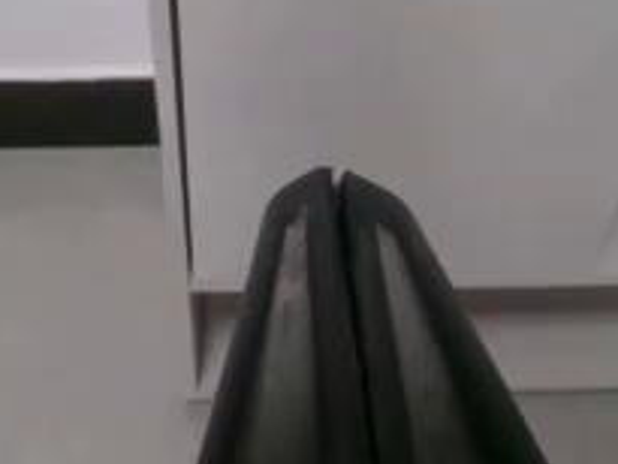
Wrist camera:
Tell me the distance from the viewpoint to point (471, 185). 56.0 cm.
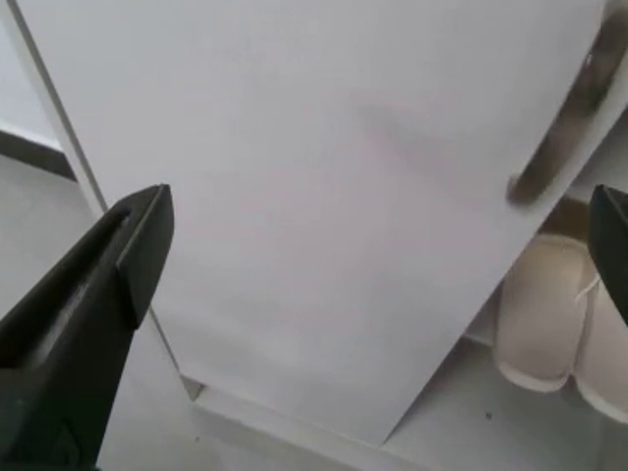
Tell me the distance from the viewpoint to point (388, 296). 33.7 cm.
